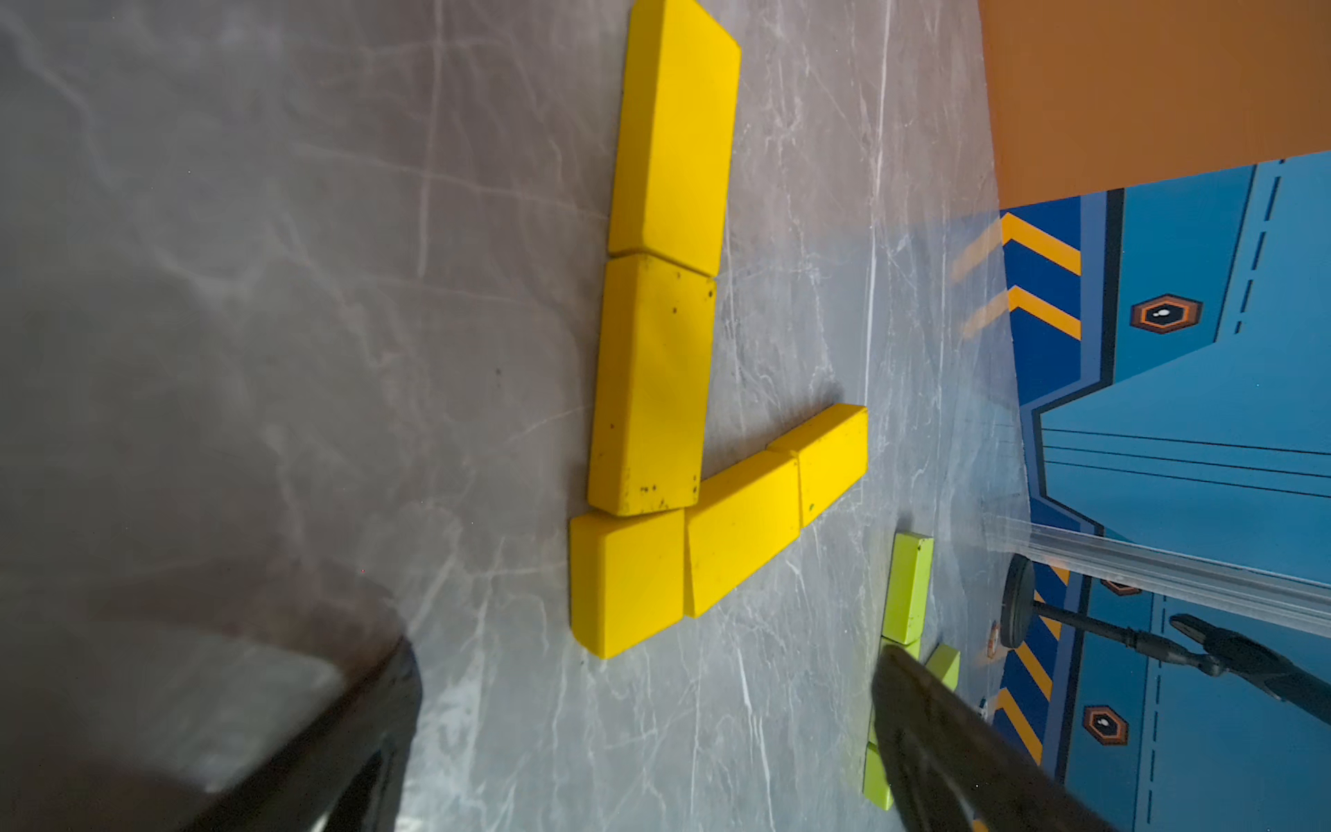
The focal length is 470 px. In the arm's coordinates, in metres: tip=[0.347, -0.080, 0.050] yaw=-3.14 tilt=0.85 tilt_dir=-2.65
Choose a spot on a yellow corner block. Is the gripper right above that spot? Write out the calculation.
Yellow corner block: at (626, 575)
Where the gripper would land: (577, 623)
Offset right in the picture ≈ 0.010 m
Offset up in the picture ≈ 0.010 m
Picture right, in the arm's axes = (cos(yaw), sin(yaw)) = (cos(-3.14), sin(-3.14)) = (-1.000, -0.002)
Picture up, in the arm's axes = (-sin(yaw), cos(yaw)) = (0.002, -1.000)
Move = offset right × picture right + offset up × picture up = 0.010 × (-1.000, -0.002) + 0.010 × (0.002, -1.000) = (-0.010, -0.010) m
Goal = tip + move = (0.347, -0.080) + (-0.010, -0.010) = (0.337, -0.090) m
Distance to move = √((-0.010)² + (-0.010)²) = 0.014 m
Lined up (within 0.02 m)? 0.014 < 0.02, so yes
